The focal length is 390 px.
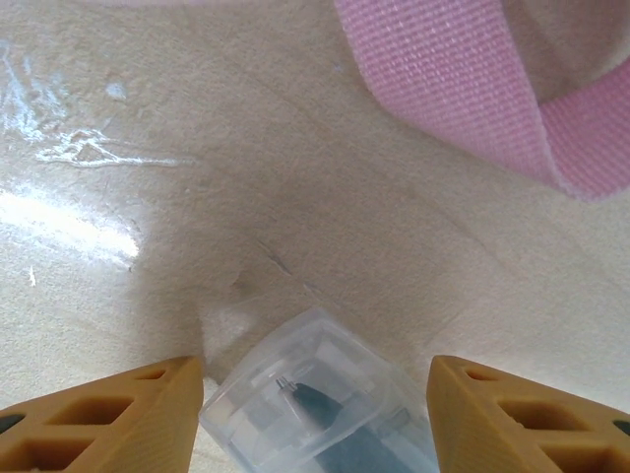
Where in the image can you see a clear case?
[295, 419]

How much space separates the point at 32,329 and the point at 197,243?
0.047 m

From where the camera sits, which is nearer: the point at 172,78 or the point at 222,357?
the point at 172,78

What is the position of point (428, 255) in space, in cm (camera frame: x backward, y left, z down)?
(-9.0, -2.7, 0.5)

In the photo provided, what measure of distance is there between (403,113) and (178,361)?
0.072 meters

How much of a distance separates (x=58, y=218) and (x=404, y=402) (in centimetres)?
9.2

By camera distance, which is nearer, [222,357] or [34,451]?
[34,451]

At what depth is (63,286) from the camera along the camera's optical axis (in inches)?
3.50

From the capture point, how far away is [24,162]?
0.257 ft

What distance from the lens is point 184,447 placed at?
84mm

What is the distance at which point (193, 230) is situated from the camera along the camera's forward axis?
0.085 meters

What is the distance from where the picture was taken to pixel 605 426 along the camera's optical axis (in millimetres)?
62

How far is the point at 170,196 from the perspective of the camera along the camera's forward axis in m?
0.082

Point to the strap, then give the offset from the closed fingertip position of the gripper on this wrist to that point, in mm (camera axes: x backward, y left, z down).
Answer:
(472, 89), offset (26, -28, -59)

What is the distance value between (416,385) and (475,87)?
75 mm

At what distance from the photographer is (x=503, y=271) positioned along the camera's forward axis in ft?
0.303

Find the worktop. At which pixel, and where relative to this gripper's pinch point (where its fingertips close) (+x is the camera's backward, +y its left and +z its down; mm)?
(148, 246), offset (8, 37, -31)

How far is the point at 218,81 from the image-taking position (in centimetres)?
7.4

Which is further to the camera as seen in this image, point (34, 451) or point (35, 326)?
point (35, 326)

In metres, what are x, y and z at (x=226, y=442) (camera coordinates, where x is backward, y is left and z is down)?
(-0.090, 0.020, 0.049)
